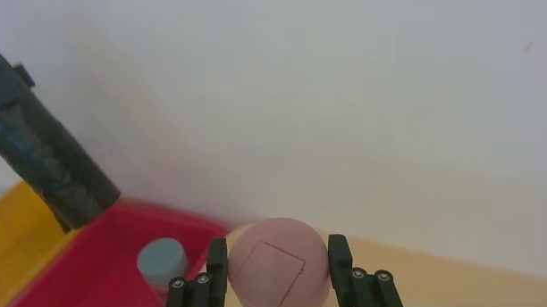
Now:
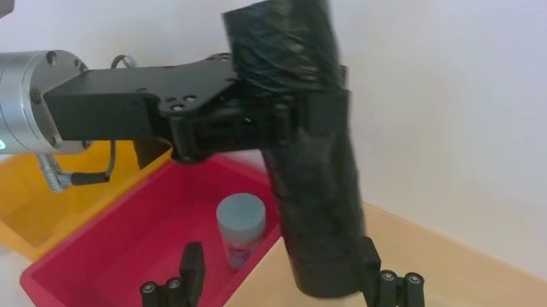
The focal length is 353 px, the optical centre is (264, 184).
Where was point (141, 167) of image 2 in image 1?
[65, 232]
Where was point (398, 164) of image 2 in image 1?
[290, 181]
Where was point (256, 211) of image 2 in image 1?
[174, 252]
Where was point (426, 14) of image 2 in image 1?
[264, 54]
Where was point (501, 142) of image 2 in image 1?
[358, 146]
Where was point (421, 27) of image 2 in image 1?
[264, 64]
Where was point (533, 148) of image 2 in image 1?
[381, 146]
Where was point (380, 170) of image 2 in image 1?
[278, 189]
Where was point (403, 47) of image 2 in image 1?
[257, 83]
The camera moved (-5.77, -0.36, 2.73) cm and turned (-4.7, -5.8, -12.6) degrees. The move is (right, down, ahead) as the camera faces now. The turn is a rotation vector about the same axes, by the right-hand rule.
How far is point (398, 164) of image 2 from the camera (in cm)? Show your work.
Match in image 1: (290, 181)
Lens distortion: small
With the camera's turn undone = (290, 181) rotated by (4.7, 5.8, 12.6) degrees = (329, 162)
Shift in x = 329 - 398 = -69 px
Pixels from centre = 329 - 264 = 65 px
Depth = (focal length * move right - pixels from centre * move ahead) / shift = (353 * (-5.77) - 65 * 2.73) / (-69) = (-2036.81 - 177.45) / (-69) = -2214.26 / (-69) = 32.1 cm
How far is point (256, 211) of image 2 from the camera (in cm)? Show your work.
Match in image 1: (174, 252)
Lens distortion: small
With the camera's turn undone = (174, 252) rotated by (4.7, 5.8, 12.6) degrees = (203, 205)
Shift in x = 203 - 256 = -53 px
Pixels from centre = 203 - 264 = -61 px
Depth = (focal length * move right - pixels from centre * move ahead) / shift = (353 * (-5.77) - (-61) * 2.73) / (-53) = (-2036.81 - (-166.53)) / (-53) = -1870.28 / (-53) = 35.3 cm
